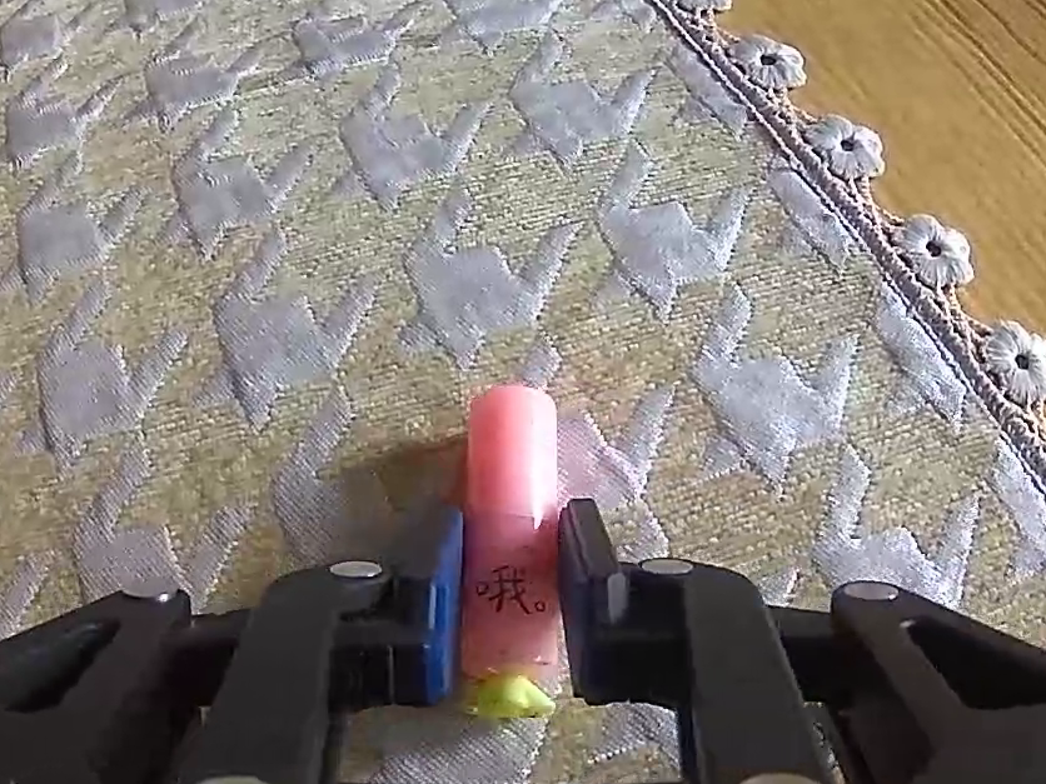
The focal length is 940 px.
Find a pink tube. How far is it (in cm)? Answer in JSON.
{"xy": [509, 544], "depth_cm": 13.9}
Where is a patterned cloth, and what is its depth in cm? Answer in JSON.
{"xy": [144, 169], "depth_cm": 22.3}
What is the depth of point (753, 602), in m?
0.091
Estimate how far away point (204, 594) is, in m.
0.163
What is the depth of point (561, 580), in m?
0.131
